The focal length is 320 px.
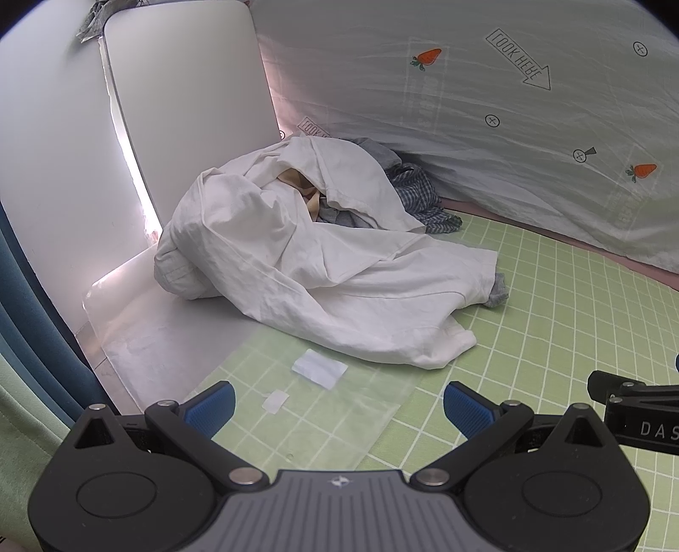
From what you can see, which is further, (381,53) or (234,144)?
(234,144)

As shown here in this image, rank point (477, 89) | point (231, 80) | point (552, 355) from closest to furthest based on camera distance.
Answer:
1. point (552, 355)
2. point (477, 89)
3. point (231, 80)

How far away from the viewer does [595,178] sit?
43.3cm

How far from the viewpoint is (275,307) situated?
0.43 metres

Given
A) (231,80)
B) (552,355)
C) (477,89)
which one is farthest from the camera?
(231,80)

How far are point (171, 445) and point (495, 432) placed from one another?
3.48 inches

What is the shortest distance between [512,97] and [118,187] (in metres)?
0.79

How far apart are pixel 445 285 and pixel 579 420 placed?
0.34 metres

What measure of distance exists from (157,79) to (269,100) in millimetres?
310

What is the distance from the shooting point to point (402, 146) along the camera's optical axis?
2.121ft

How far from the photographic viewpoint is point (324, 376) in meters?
0.36

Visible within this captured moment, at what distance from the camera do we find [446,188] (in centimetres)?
65.5

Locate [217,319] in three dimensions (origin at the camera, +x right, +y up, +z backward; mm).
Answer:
(-185, -15, -461)

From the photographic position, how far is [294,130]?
0.73 m

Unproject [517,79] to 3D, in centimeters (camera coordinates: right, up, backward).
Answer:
(33.6, 43.2, -40.7)

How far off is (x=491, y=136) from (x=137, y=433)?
708mm

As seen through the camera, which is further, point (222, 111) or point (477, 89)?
point (222, 111)

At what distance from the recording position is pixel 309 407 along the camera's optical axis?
1.102 feet

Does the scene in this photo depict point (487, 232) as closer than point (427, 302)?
No

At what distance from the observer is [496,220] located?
615 mm

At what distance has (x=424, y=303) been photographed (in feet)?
1.28

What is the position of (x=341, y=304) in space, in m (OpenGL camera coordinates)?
(0.004, 0.007, -0.443)

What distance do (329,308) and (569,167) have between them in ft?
1.82
